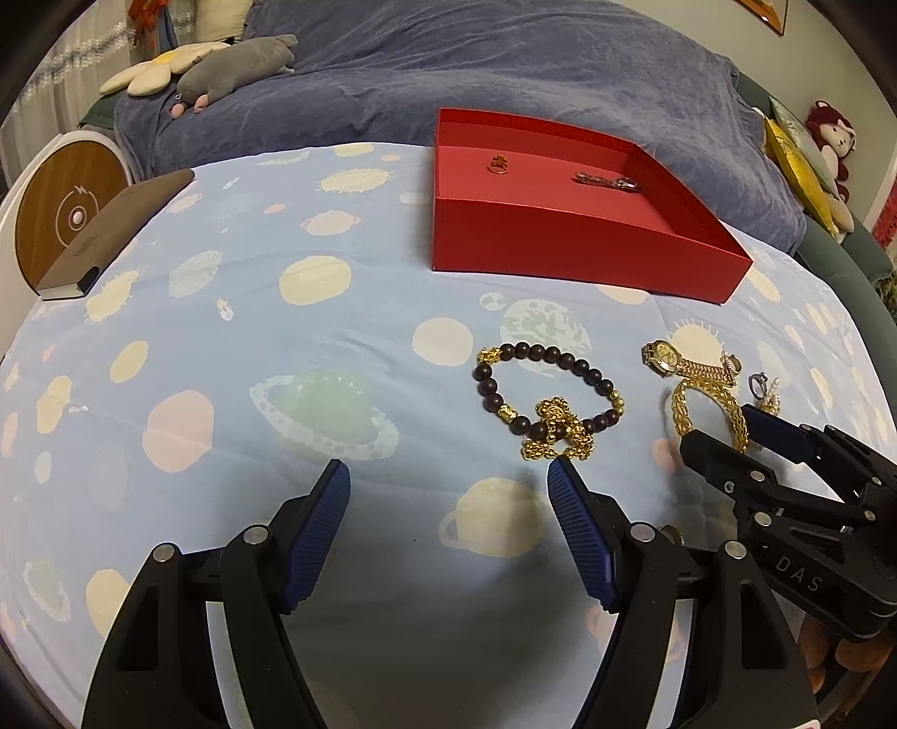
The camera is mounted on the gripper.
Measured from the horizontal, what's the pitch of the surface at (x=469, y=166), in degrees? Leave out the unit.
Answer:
1
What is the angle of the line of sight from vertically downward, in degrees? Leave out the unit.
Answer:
36
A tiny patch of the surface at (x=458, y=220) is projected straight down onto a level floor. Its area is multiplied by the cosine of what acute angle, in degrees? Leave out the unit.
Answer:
89
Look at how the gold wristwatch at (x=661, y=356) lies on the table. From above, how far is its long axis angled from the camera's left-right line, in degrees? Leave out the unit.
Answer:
0
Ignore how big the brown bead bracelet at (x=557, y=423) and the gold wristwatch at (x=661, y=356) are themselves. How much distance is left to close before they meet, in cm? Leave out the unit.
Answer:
3.5
